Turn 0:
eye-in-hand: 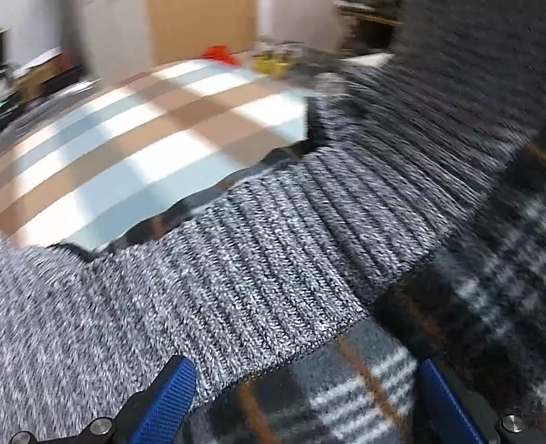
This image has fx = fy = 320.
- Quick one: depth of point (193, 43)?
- Close to 1.61m.
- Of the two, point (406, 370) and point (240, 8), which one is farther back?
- Farther: point (240, 8)
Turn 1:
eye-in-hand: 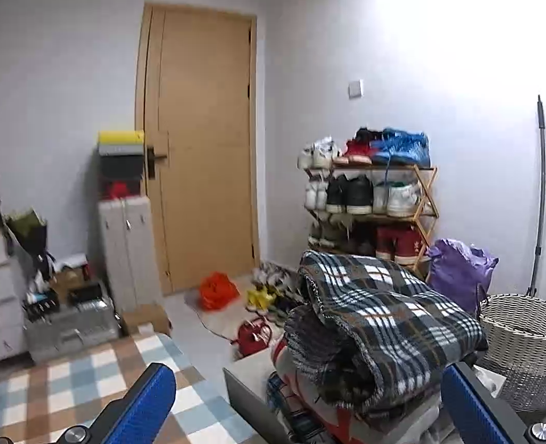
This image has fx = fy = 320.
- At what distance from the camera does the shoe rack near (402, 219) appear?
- Looks like 1.17m.
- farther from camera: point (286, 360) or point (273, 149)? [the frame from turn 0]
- Point (273, 149) is deeper.
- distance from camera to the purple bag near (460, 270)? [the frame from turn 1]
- 1.00m, roughly.
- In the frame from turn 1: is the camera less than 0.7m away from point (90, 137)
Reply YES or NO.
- NO.
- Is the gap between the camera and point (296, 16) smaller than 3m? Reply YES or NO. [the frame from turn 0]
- YES.
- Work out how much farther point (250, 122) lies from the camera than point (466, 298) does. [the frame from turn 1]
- About 1.22m further away.
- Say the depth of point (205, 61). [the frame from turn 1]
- Maybe 1.94m.
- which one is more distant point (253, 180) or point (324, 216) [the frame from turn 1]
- I think point (253, 180).
